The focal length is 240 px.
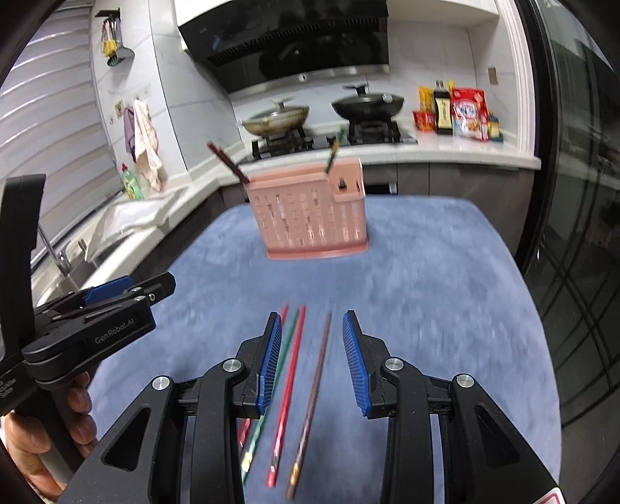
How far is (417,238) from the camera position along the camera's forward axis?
0.411m

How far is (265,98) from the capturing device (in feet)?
3.718

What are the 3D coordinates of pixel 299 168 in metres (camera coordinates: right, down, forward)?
(-0.021, -0.159, 0.391)

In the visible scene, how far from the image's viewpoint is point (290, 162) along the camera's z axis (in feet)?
2.597

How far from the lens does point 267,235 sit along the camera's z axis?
412 millimetres

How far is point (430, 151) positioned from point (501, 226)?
0.483 metres

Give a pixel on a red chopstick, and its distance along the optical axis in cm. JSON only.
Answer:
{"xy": [289, 388], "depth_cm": 23.8}

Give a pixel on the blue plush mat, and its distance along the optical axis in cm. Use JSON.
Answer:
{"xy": [446, 271], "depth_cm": 33.2}

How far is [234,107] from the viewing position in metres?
1.176

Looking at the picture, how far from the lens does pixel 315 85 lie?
1.058m

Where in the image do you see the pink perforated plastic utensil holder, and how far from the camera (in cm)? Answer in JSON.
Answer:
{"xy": [310, 211], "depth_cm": 36.8}

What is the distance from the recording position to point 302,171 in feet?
1.280

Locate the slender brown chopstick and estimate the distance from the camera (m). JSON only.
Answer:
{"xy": [314, 391], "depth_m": 0.233}

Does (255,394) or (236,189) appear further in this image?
(236,189)

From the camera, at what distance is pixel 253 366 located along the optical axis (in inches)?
3.15

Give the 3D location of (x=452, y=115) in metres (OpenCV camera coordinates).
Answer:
(0.638, -0.660, 0.807)

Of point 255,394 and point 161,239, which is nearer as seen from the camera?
point 255,394

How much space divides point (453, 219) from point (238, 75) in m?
1.239

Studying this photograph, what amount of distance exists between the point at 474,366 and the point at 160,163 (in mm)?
1147

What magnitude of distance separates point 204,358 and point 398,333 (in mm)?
256

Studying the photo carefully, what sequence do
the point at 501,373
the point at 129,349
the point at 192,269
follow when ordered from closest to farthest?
the point at 501,373, the point at 129,349, the point at 192,269
